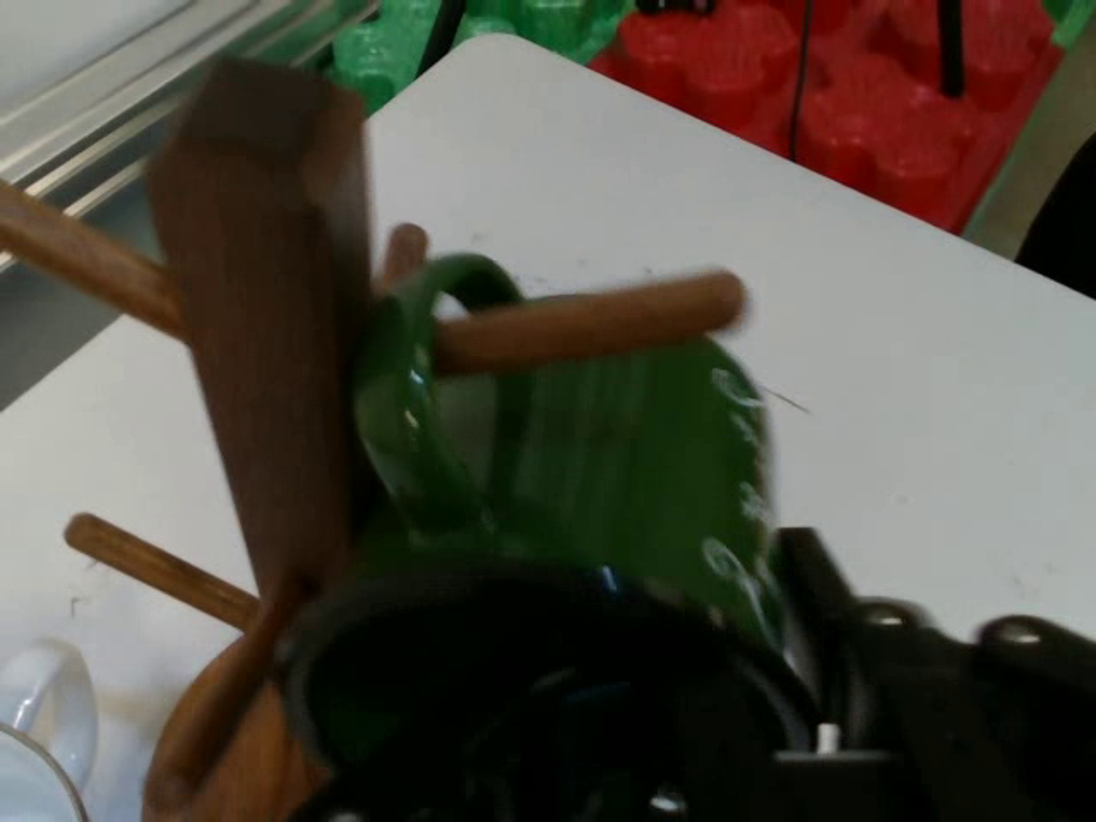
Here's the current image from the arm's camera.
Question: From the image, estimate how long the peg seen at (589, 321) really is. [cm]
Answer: 4.8 centimetres.

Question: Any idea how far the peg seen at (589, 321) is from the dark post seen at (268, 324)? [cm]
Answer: Roughly 4.7 centimetres.

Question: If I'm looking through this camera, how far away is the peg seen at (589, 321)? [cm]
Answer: Roughly 15.2 centimetres from the viewpoint.

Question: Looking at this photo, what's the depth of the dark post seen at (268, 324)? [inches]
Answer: The dark post seen at (268, 324) sits about 6.0 inches away.

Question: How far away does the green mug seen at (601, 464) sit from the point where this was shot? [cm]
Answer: Maybe 16.8 centimetres.

